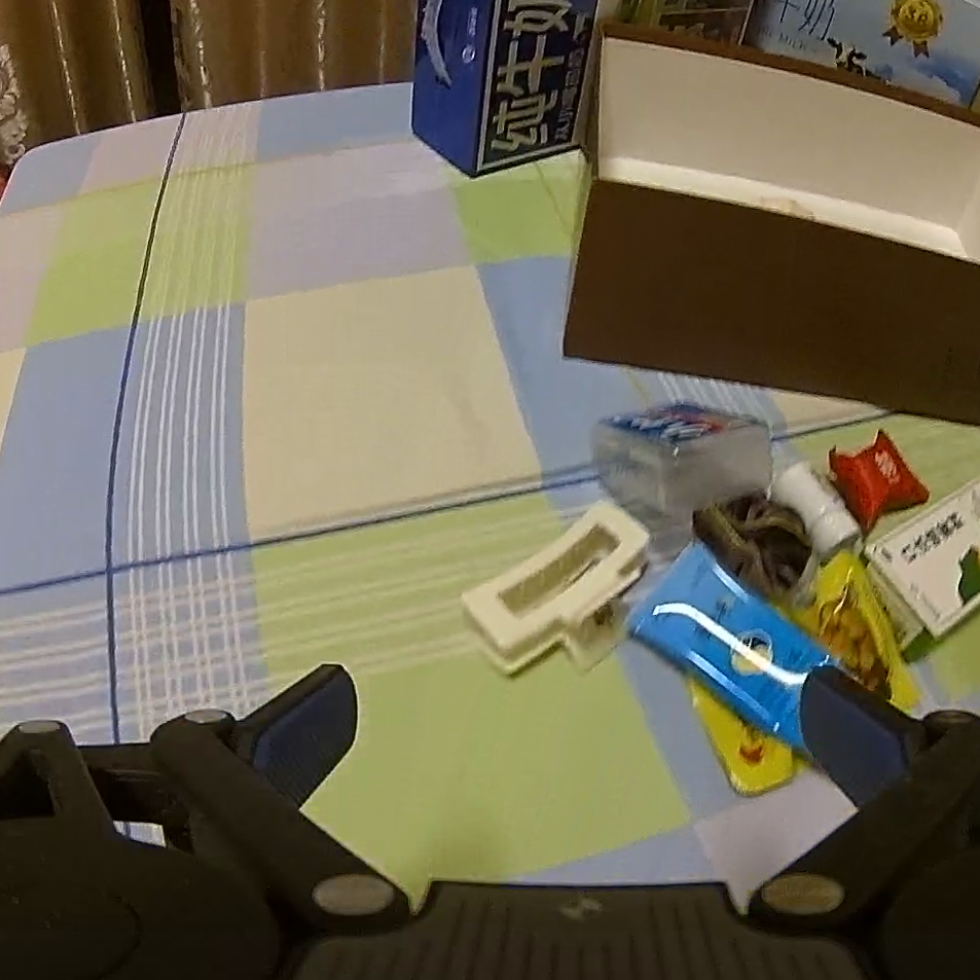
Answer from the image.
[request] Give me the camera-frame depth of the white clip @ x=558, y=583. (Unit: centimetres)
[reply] 32.9 cm
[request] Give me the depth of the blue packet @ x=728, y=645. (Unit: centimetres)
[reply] 31.5 cm
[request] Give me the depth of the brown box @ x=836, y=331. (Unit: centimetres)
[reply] 40.2 cm
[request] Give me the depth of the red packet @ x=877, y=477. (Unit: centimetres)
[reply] 38.4 cm
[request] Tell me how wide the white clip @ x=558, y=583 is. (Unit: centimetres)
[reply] 4.5 cm
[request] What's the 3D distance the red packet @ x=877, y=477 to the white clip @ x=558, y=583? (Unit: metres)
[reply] 0.181 m
